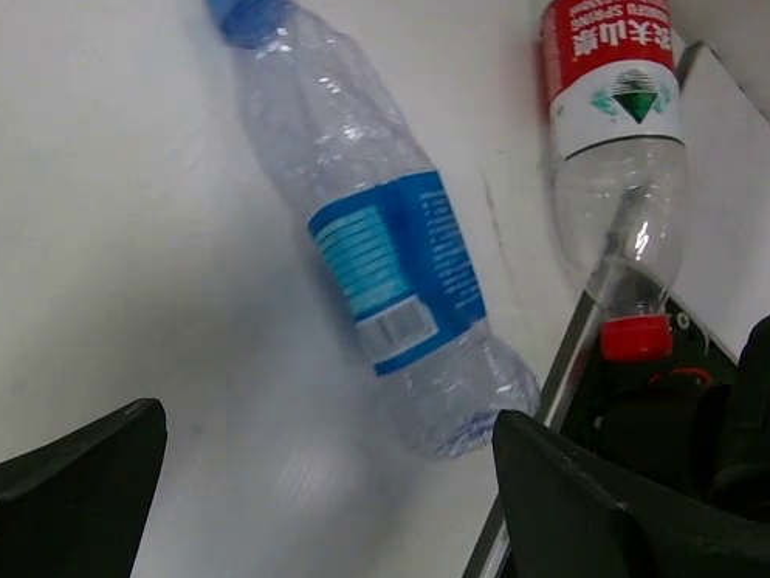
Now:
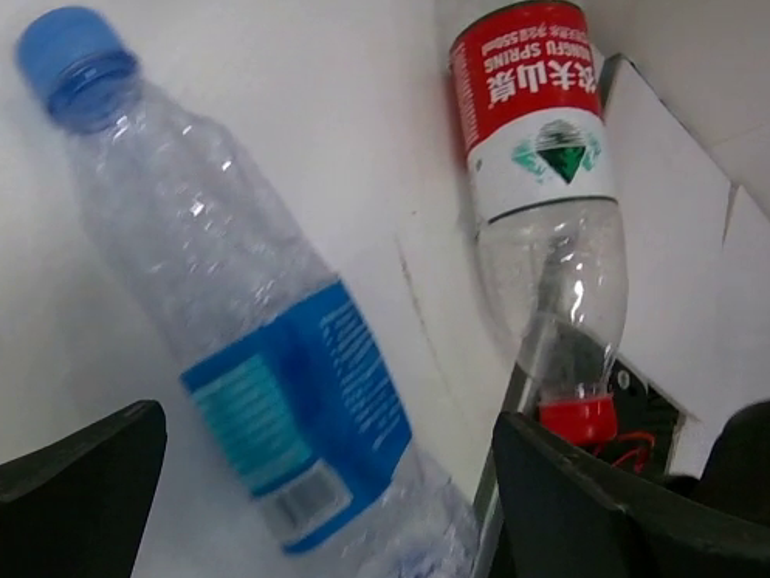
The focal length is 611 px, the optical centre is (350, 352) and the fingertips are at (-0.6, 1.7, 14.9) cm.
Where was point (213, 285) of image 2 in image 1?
[342, 153]
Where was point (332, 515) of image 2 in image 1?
[421, 339]
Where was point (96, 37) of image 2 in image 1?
out of view
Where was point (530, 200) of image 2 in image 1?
[604, 137]
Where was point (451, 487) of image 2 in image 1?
[518, 359]
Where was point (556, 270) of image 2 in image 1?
[625, 220]
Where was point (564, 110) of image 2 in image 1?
[640, 62]
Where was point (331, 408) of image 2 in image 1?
[424, 265]
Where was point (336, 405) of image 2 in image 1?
[429, 264]
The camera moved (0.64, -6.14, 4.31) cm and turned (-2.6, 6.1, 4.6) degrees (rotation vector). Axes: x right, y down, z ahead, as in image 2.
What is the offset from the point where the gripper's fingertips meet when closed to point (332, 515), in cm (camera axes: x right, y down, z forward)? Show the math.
In image 1: (421, 339)
Lens distortion: small
With the camera's turn undone = (421, 339) rotated by (2.6, -6.1, -4.6) degrees = (353, 308)
Disparity in y = 308 − 515 = -207 px
Pixels from centre = 308 − 352 = -44 px
Depth = (focal length × move down − pixels from centre × move ahead) / disparity = (611 × (-6.14) − (-44) × 4.31) / (-207) = (-3751.54 − (-189.64)) / (-207) = -3561.9 / (-207) = 17.2 cm
Right of the camera = (x − centre x) × depth / focal length = (332 − 350) × 17.2 / 611 = -0.5 cm
Down from the camera = (y − centre y) × depth / focal length = (515 − 352) × 17.2 / 611 = 4.6 cm
From the fingertips = (right, down, depth) − fingertips = (-0.5, 4.6, 17.2) − (-0.6, 1.7, 14.9) = (0.1, 2.9, 2.3) cm
Between the fingers? no
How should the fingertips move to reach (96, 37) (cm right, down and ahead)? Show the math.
In image 1: out of view, so can't triangulate
Depth ≈ 17.9 cm
Right of the camera ≈ -7.5 cm
Down from the camera ≈ -9.4 cm
From the fingertips = (right, down, depth) − fingertips = (-7.5, -9.4, 17.9) − (-0.6, 1.7, 14.9) = (-6.9, -11.1, 3.0) cm
Between the fingers? no
